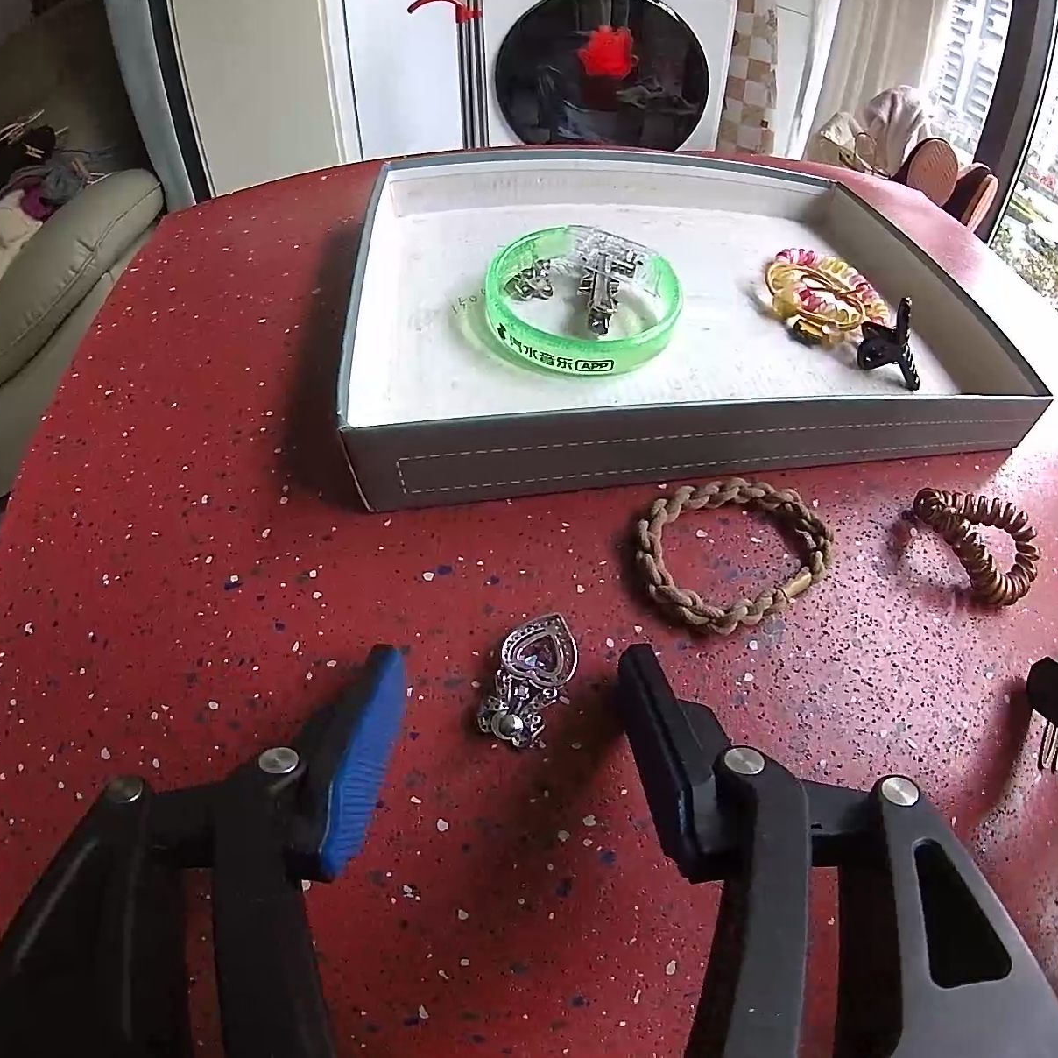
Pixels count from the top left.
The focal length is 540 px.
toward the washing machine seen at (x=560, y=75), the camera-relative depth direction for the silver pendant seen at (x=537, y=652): farther
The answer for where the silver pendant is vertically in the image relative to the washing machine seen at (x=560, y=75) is down.
